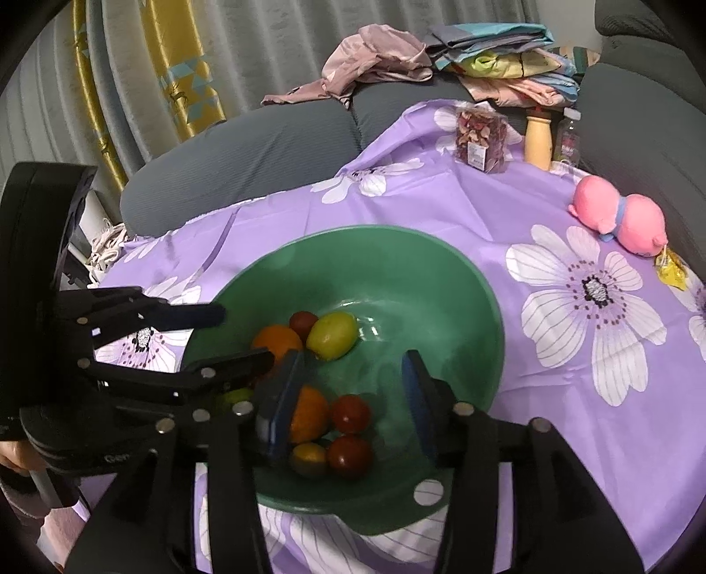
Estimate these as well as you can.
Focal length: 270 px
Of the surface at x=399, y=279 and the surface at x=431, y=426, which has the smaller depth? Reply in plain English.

Between the surface at x=399, y=279 and the surface at x=431, y=426, the one more in the foreground is the surface at x=431, y=426.

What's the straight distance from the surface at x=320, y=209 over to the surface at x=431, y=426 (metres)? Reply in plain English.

The surface at x=320, y=209 and the surface at x=431, y=426 sit about 0.405 meters from each other.

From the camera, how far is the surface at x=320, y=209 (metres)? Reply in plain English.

The range from the camera to the surface at x=320, y=209 is 0.431 meters.

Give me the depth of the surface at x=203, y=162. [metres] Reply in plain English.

The camera sees the surface at x=203, y=162 at a depth of 0.559 meters.

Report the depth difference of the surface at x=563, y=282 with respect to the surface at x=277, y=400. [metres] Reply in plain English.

Relative to the surface at x=277, y=400, the surface at x=563, y=282 is further back by 0.150 meters.

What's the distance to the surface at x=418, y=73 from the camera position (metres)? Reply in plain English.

Looking through the camera, the surface at x=418, y=73 is about 0.441 meters away.

